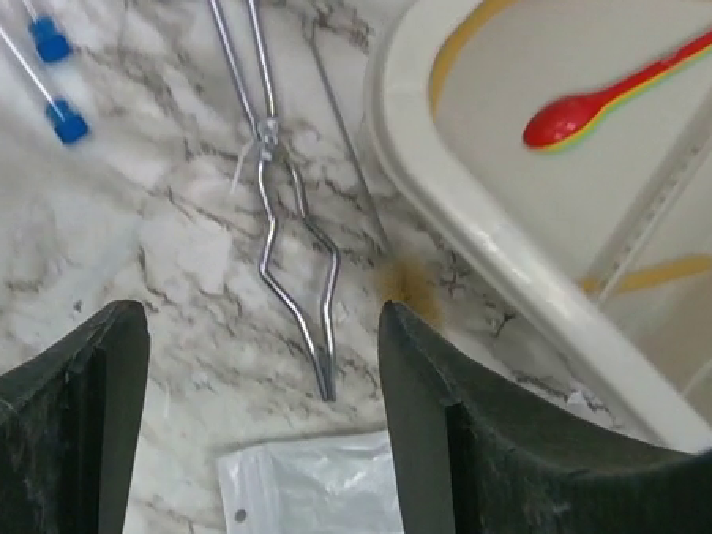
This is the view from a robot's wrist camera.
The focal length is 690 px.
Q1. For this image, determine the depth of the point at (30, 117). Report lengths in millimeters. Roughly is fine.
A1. 272 mm

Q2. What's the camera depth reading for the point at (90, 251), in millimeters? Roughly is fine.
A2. 284 mm

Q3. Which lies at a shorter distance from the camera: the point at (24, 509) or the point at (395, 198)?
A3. The point at (24, 509)

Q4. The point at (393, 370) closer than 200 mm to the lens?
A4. Yes

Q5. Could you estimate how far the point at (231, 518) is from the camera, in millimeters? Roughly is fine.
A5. 310 mm

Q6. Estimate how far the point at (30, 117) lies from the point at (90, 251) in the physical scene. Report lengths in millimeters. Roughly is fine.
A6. 62 mm

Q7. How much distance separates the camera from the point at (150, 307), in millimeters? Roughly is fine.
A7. 292 mm

